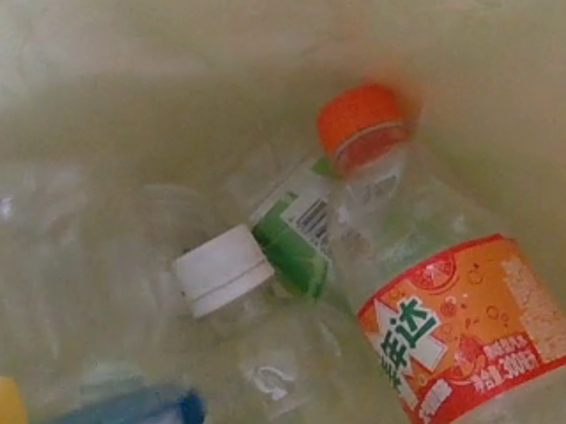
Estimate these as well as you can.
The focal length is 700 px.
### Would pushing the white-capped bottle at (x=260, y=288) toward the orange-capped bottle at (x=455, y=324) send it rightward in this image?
yes

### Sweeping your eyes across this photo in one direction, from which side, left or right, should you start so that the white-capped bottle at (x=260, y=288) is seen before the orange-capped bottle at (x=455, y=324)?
left

